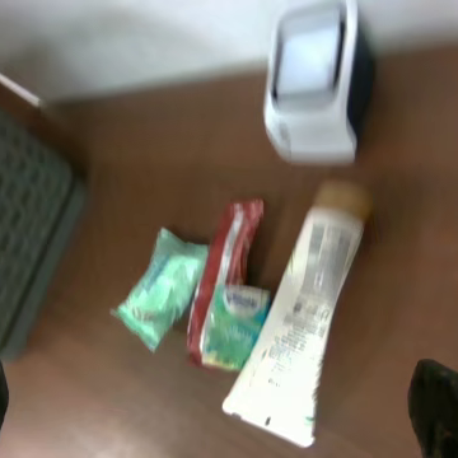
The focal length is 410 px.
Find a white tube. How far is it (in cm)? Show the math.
Position in the image: (270, 400)
Opposite edges: (265, 429), (367, 199)
Span in the image = √((367 - 265)² + (429 - 199)²) = 252 px
Physical span ≈ 22.0 cm
Depth = focal length · physical span / span in the image = 410 · 22.0 / 252 = 35.8 cm
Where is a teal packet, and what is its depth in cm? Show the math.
Position in the image: (152, 309)
Opposite edges: (136, 332), (188, 243)
Span in the image = √((188 - 136)² + (332 - 243)²) = 103 px
Physical span ≈ 11.3 cm
Depth = focal length · physical span / span in the image = 410 · 11.3 / 103 = 45.0 cm
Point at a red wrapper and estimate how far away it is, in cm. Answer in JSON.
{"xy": [225, 267], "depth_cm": 41.9}
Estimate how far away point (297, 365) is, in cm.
33.2
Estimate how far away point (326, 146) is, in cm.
40.9
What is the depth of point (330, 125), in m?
0.381
